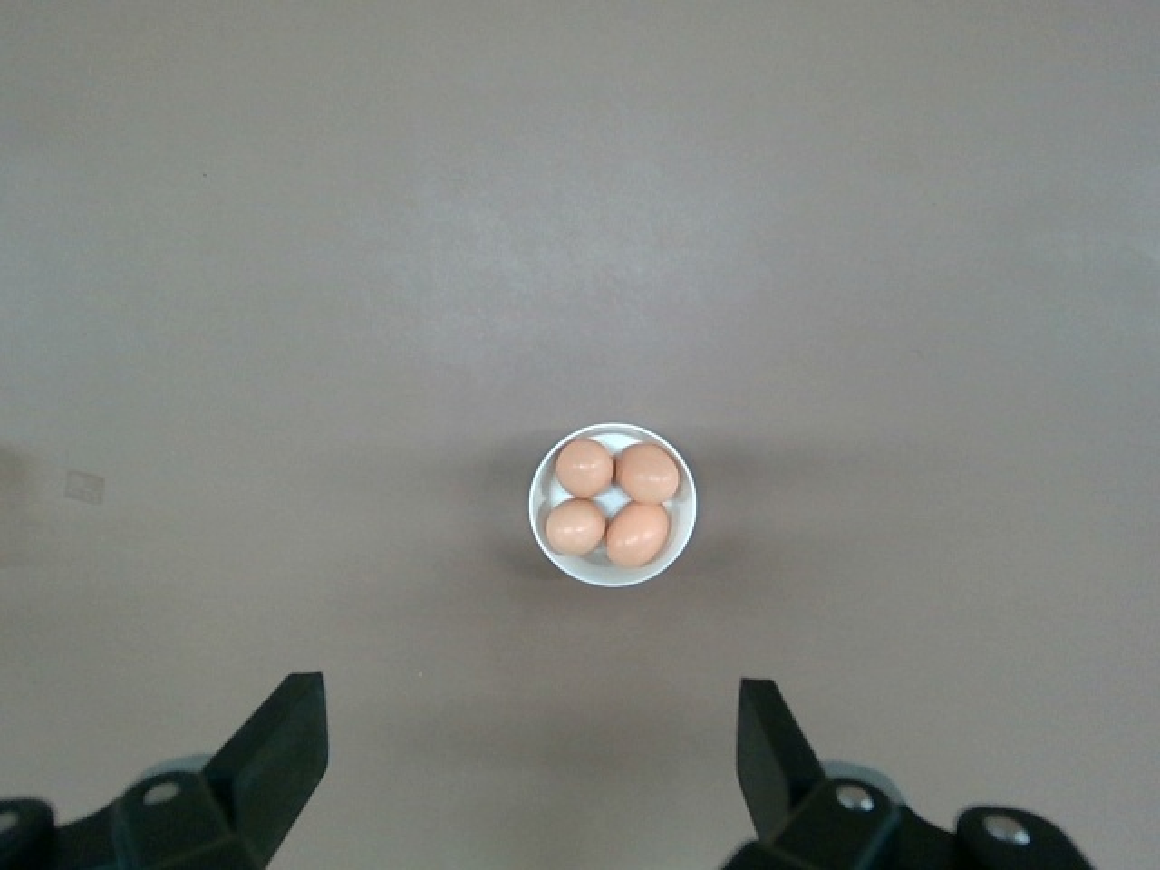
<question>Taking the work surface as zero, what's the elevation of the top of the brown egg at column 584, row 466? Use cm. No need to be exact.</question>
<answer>5</answer>
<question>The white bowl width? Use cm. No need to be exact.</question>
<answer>12</answer>
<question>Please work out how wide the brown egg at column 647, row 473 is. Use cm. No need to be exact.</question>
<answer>4</answer>
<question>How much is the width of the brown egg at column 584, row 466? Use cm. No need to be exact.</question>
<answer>4</answer>
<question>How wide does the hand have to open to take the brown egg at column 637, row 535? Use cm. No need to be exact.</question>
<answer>4</answer>
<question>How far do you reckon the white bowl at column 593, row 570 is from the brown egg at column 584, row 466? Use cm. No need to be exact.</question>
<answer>8</answer>
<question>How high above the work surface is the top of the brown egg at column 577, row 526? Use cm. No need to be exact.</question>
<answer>5</answer>
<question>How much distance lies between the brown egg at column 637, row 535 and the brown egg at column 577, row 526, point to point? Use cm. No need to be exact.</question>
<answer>4</answer>
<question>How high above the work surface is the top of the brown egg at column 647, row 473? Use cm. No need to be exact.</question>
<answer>5</answer>
